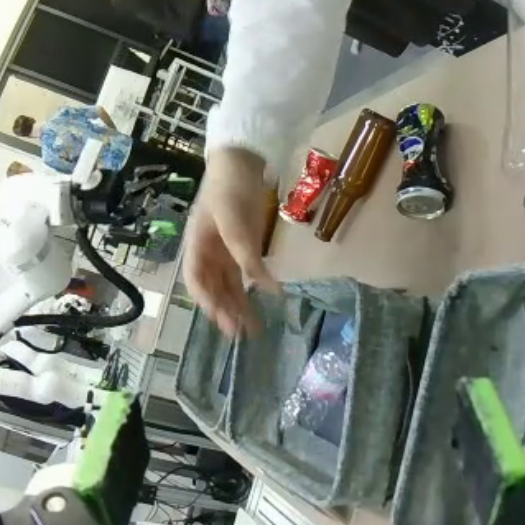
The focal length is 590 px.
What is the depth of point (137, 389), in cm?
229.2
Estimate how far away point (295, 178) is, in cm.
107.9
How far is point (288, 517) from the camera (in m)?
0.970
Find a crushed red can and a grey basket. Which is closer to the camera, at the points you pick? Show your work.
Crushed red can: pixel (297, 208), depth ≈ 94.2 cm
Grey basket: pixel (338, 478), depth ≈ 49.9 cm
Depths: 49.9 < 94.2
Closer: grey basket
